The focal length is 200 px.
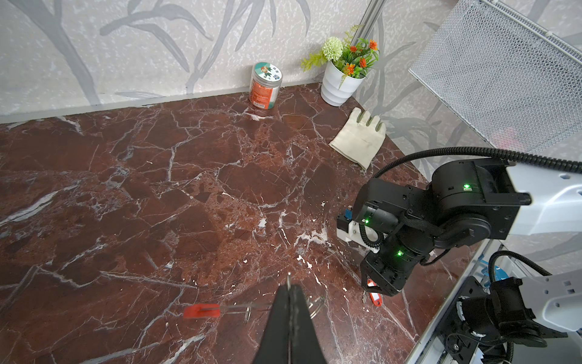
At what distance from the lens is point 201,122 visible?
51.0cm

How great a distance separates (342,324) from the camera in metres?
0.374

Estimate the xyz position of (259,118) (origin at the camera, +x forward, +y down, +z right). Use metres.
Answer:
(0.579, -0.166, -0.085)

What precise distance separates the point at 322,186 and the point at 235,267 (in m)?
0.273

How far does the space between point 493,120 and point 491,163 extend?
445mm

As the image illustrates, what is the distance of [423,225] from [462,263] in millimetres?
427

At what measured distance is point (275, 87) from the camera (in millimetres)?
557

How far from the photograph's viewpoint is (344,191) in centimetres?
53.7

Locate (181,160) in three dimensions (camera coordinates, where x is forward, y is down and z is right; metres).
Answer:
(0.441, -0.042, -0.235)

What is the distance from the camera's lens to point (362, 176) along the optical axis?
0.587 metres

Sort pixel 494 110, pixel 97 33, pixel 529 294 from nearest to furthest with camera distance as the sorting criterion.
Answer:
pixel 529 294 < pixel 97 33 < pixel 494 110

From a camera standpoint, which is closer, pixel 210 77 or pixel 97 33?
pixel 97 33

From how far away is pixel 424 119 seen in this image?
684mm

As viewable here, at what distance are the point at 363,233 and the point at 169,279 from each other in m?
0.322

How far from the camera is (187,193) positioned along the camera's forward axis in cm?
40.9

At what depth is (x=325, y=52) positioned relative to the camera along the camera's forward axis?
60.6cm

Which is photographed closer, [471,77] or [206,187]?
[206,187]

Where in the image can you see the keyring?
(202, 310)
